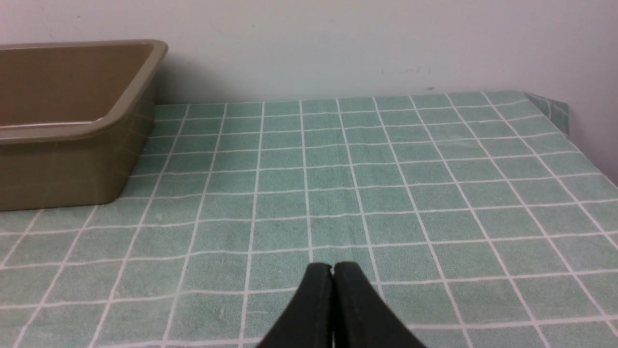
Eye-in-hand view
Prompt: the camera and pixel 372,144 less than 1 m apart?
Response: yes

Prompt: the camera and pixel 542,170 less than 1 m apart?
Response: yes

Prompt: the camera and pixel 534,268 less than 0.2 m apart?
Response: no

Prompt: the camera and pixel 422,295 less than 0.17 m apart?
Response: no

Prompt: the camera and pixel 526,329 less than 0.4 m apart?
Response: yes

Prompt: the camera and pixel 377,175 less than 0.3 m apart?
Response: no

